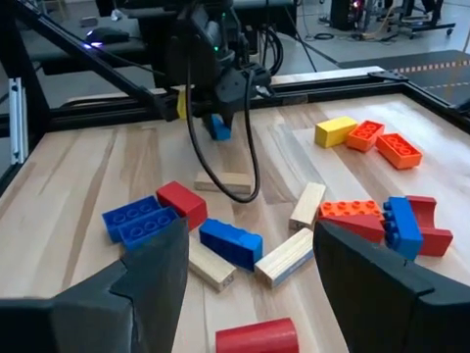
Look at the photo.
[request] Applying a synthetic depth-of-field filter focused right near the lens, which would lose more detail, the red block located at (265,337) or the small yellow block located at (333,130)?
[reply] the small yellow block
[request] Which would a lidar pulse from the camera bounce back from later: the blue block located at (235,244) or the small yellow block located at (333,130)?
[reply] the small yellow block
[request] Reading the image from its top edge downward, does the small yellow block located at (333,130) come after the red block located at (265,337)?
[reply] no
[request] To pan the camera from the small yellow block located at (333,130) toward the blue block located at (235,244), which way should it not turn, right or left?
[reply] right
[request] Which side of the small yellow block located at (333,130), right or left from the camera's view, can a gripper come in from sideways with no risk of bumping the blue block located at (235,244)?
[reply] right
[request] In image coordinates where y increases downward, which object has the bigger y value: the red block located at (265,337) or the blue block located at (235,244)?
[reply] the red block
